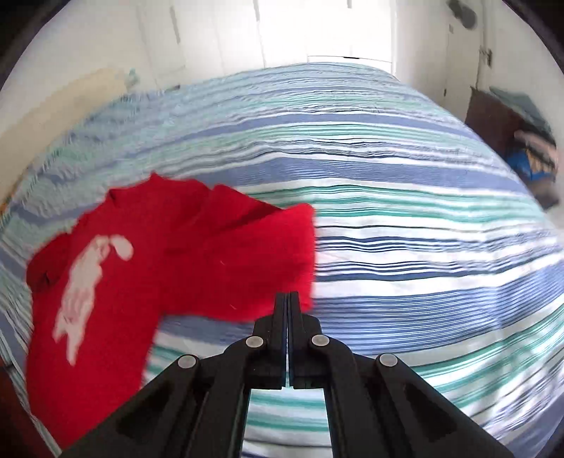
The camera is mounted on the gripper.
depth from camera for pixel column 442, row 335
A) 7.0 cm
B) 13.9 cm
B
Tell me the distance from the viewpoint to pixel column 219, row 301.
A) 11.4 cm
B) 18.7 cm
B
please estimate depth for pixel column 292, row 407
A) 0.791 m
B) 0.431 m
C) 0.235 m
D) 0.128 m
D
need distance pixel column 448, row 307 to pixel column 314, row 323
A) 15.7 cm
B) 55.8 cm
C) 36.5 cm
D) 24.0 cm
A
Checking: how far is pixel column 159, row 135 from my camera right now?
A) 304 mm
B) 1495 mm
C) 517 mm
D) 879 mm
C
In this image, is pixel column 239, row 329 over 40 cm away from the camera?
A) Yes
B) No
B
